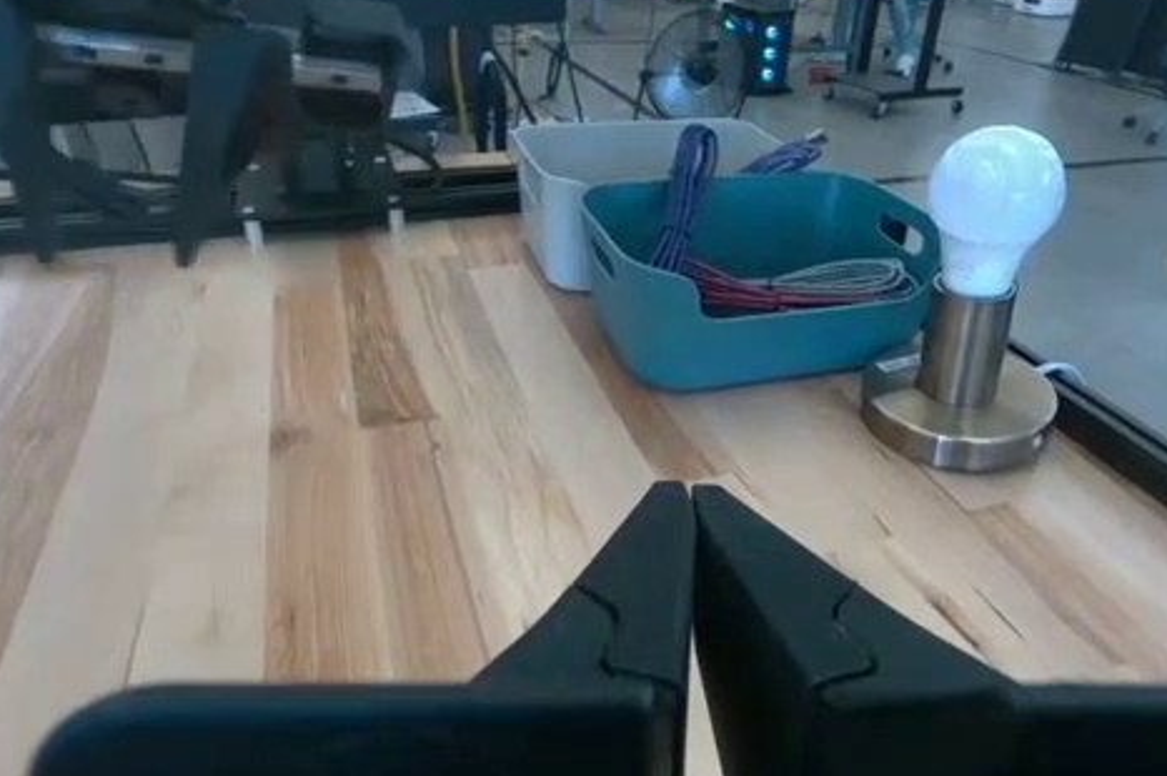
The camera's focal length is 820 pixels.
Question: Looking at this photo, is the white bin seen at (574, 156) or the white bulb seen at (997, 183) farther from where the picture was taken?
Answer: white bin

Question: How far into the scene is the teal bin seen at (792, 221), counting from the camera? Answer in m. Number only.
Answer: 0.556

Question: Estimate the physical length of the white bulb seen at (997, 183) from the picture. Answer in m. Number only.
Answer: 0.077

